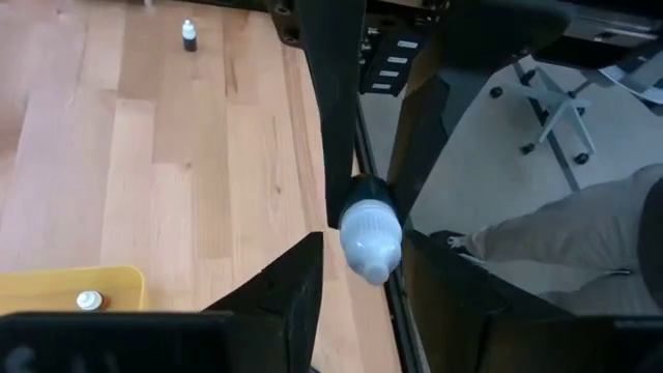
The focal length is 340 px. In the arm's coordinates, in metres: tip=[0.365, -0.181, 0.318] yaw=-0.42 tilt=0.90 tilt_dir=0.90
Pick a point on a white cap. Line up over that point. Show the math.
White cap: pixel (369, 232)
Going straight down, the gripper lands at: (365, 248)
Offset right in the image ~ -0.005 m
Offset up in the image ~ -0.002 m
Image right, in the arm's axes = (cos(yaw), sin(yaw)) = (cos(-0.42), sin(-0.42)) = (0.913, -0.408)
Image up, in the arm's axes = (-sin(yaw), cos(yaw)) = (0.408, 0.913)
Move = offset right * image right + offset up * image up = -0.005 * (0.913, -0.408) + (-0.002) * (0.408, 0.913) = (-0.005, 0.000) m
Goal = tip + move = (0.365, -0.181) + (-0.005, 0.000) = (0.360, -0.181) m
Length of the move = sqrt((-0.005)**2 + 0.000**2) = 0.005 m
Lined up before the move (within 0.02 m)? 0.005 < 0.02, so yes
